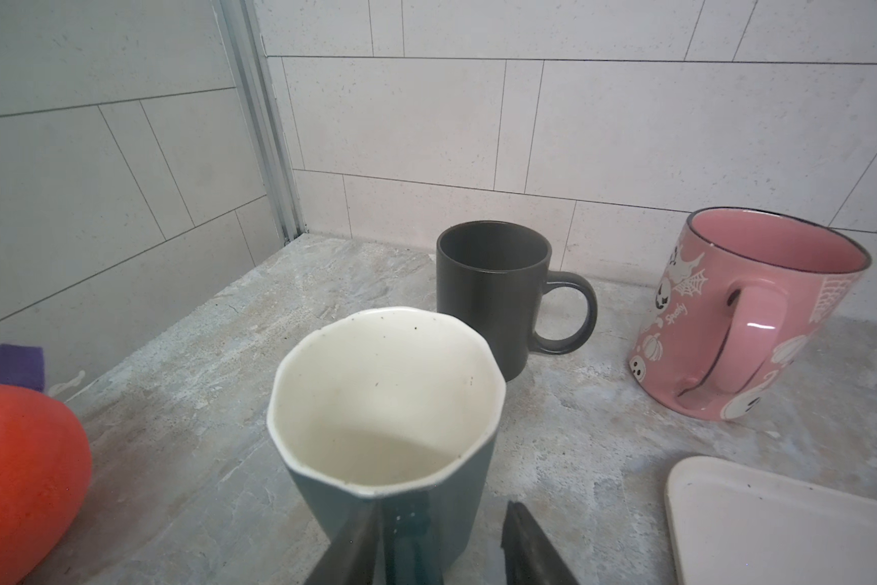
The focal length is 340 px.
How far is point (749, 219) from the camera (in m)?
0.232
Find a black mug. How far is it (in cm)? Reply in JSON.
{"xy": [497, 277], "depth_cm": 21.2}
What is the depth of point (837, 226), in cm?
33.2
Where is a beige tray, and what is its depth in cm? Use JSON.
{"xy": [774, 539], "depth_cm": 17.9}
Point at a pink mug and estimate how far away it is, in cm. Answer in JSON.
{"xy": [760, 273], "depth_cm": 17.9}
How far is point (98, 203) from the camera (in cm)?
29.6
